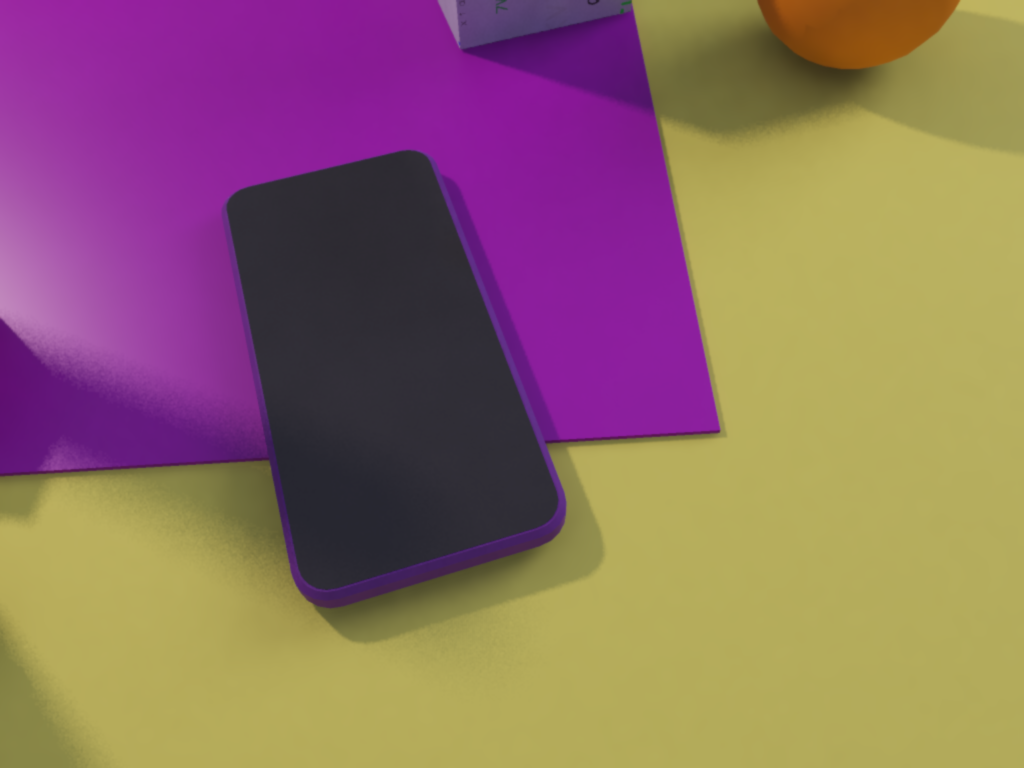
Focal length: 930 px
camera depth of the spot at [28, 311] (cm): 27.4
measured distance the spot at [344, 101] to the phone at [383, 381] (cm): 12.5
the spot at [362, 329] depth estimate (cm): 25.7
